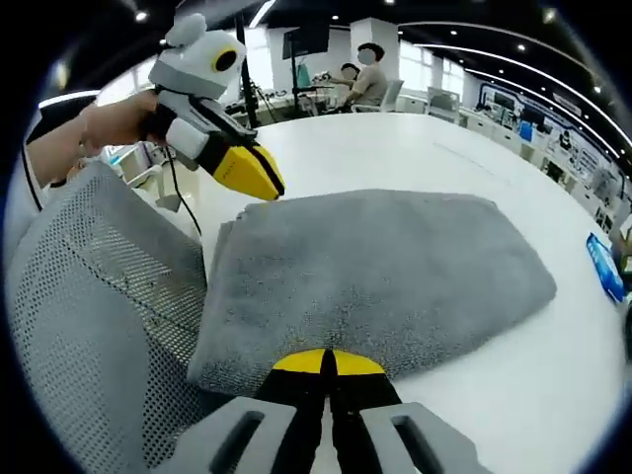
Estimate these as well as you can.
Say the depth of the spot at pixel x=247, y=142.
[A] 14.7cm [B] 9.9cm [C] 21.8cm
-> [A]
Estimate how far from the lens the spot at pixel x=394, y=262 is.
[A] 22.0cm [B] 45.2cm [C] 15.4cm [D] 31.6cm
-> [C]
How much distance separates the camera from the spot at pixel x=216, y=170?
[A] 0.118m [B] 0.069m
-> [A]
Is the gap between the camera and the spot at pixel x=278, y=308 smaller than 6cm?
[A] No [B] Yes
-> [A]
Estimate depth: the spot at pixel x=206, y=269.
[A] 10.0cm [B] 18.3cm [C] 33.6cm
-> [B]
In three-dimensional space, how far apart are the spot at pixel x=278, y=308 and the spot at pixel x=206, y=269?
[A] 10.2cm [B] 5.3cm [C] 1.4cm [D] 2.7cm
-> [A]
